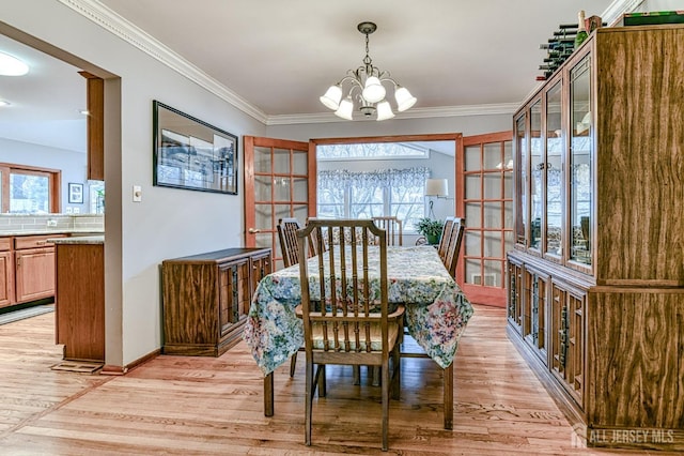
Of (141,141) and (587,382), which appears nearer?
(587,382)

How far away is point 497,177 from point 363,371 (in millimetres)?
2929

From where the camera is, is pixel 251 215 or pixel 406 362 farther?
pixel 251 215

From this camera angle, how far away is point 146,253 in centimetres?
296

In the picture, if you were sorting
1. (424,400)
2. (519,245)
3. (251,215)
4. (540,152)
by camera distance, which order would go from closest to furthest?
(424,400) → (540,152) → (519,245) → (251,215)

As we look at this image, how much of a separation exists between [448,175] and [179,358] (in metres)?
6.20

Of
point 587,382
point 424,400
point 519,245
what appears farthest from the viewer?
point 519,245

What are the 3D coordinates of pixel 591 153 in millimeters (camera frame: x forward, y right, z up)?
(1886, 1156, 344)

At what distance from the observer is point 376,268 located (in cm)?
228

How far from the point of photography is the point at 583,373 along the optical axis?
6.22 feet

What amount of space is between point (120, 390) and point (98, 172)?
4.75 feet

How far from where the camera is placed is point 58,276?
3.00 m

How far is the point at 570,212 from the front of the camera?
2.21 metres

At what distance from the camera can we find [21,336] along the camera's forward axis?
3.60m

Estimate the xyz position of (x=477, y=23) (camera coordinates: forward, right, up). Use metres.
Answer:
(2.71, 0.90, 1.36)

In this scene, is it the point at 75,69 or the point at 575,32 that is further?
the point at 75,69

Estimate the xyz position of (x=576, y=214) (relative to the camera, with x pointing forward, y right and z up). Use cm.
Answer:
(213, 123, 7)

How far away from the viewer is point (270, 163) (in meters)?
4.84

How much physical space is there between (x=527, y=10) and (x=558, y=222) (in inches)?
52.9

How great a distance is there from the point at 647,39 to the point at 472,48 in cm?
150

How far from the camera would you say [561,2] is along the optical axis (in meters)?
2.46

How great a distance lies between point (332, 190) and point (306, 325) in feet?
21.6

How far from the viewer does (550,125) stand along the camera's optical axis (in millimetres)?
2529
